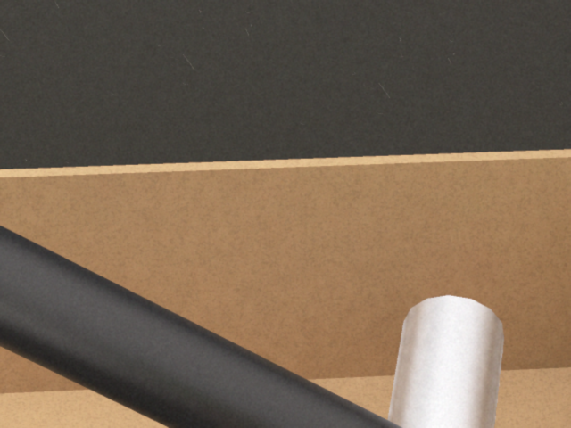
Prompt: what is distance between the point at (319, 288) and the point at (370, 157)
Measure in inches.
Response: The Euclidean distance from the point at (319, 288) to the point at (370, 157) measures 1.7 in.

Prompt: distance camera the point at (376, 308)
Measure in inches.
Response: From where the picture was taken, the point at (376, 308) is about 19.5 in away.

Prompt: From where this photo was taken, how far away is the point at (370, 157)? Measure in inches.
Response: From where the picture was taken, the point at (370, 157) is about 18.6 in away.

